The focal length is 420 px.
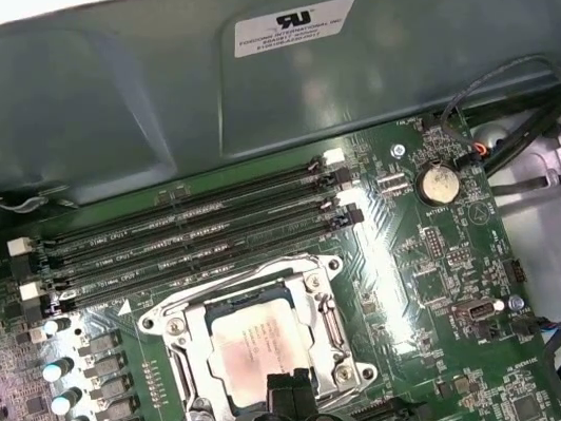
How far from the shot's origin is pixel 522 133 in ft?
0.801

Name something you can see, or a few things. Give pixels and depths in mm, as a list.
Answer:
- coin battery [438,185]: 218 mm
- case wall [141,108]: 127 mm
- cpu cover [248,298]: 198 mm
- thin metal locking lever [333,324]: 201 mm

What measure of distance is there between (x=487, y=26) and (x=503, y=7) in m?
0.011

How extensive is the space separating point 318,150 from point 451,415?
149 mm

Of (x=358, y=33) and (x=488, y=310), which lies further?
(x=488, y=310)

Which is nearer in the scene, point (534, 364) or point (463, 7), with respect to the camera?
point (463, 7)

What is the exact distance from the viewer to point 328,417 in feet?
0.368

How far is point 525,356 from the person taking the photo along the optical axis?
218 millimetres

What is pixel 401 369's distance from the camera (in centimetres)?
20.8

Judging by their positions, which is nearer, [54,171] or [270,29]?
[270,29]

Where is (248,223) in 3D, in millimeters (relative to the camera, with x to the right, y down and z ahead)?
(-16, 6, 206)

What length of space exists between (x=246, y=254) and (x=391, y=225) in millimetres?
77

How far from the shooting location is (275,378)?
0.142 metres

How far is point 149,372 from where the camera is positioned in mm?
191

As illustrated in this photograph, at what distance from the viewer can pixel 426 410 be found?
0.202m

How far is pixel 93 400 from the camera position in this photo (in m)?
0.186

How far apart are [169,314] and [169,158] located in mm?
72

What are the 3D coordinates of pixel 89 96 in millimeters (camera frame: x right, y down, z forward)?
(-52, -31, 112)
